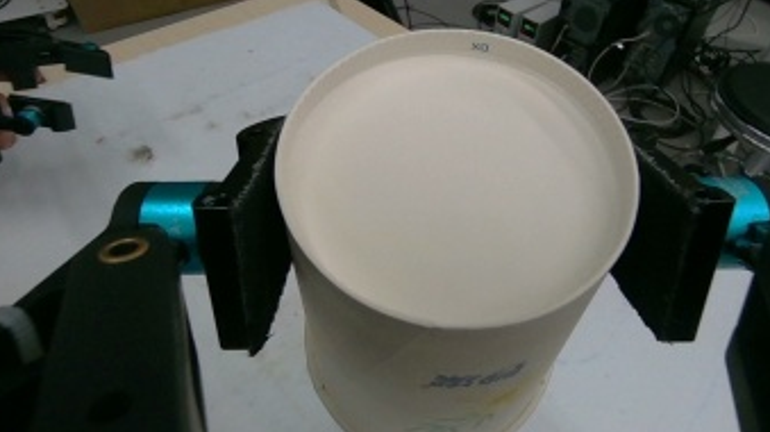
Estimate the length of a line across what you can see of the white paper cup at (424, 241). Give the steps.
Actual span: about 5.2 cm
Edge pixels: (291, 241), (625, 241)
Span in pixels = 625 - 291 = 334 px
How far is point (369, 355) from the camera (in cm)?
8.2
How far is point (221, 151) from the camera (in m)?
0.50
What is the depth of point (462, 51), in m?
0.10
